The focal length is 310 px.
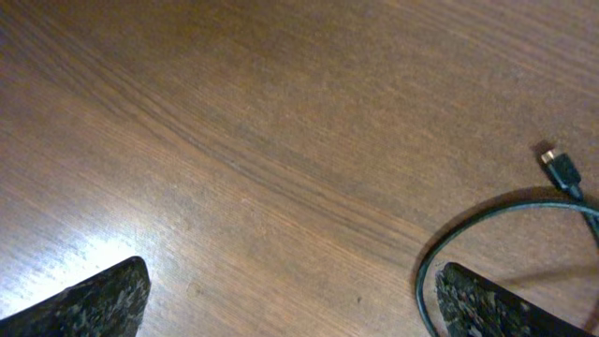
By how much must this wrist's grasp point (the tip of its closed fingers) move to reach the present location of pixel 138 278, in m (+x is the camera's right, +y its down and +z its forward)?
(-0.046, -0.002, -0.007)

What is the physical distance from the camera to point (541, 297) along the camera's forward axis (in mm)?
205

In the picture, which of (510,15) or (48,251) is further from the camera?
(48,251)

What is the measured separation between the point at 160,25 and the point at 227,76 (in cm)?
7.8

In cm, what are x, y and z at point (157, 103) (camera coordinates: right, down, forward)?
(-11.9, -5.5, 25.3)

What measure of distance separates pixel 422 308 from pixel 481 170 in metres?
0.107

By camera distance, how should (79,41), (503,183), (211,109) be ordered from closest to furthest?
1. (503,183)
2. (211,109)
3. (79,41)

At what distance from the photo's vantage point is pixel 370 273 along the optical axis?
22.1 centimetres

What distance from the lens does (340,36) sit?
0.238 meters

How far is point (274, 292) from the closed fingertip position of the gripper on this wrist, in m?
0.147

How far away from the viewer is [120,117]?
256 mm

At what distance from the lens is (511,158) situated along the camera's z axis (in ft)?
0.705

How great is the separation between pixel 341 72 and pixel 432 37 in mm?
73

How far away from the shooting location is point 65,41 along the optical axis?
10.59 inches

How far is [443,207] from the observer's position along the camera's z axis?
8.59 inches

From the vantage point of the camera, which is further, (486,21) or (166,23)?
(166,23)

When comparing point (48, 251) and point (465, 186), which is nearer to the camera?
point (465, 186)

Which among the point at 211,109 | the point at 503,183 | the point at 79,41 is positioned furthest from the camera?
the point at 79,41

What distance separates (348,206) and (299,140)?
62mm

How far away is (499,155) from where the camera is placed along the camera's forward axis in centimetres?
21.6

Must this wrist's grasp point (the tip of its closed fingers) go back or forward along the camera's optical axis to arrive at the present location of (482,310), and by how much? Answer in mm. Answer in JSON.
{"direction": "back", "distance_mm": 19}

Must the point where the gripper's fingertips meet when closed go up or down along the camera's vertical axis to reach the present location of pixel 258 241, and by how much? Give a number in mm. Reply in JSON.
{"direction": "down", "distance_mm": 22}

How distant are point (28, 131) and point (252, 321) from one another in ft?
0.839

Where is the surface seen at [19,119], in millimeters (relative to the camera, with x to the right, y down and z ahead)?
(-251, -44, 268)

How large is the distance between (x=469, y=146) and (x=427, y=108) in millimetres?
41

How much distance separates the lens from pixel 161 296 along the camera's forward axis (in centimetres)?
24.0

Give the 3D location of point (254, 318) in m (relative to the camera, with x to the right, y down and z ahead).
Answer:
(-0.035, 0.113, 0.229)
